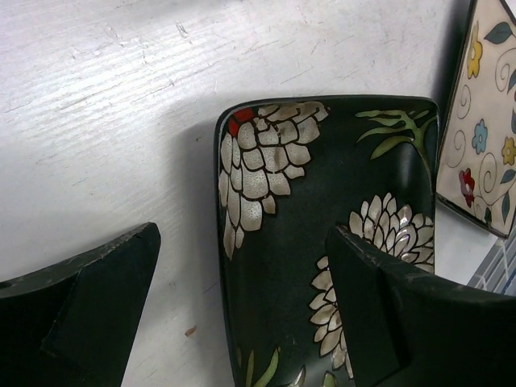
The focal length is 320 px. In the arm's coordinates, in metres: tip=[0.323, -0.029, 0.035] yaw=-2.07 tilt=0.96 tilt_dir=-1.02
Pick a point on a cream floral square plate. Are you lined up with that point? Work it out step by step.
Cream floral square plate: at (477, 168)
Spot straight below the gripper: (233, 229)
Error right in the image ~ 0.304 m
Error up in the image ~ 0.028 m
Image right, in the arm's axes = (cos(yaw), sin(yaw)) = (cos(-2.07), sin(-2.07)) = (-0.479, -0.878)
Image up, in the arm's axes = (-sin(yaw), cos(yaw)) = (0.878, -0.479)
Move = error right * image right + error up * image up = 0.304 * (-0.479, -0.878) + 0.028 * (0.878, -0.479) = (-0.121, -0.280) m
Target = tip + move = (0.323, -0.029) + (-0.121, -0.280) = (0.202, -0.309) m
Length of the move = sqrt((-0.121)**2 + (-0.280)**2) = 0.305 m
Lined up (within 0.02 m)? 0.305 >= 0.02, so no
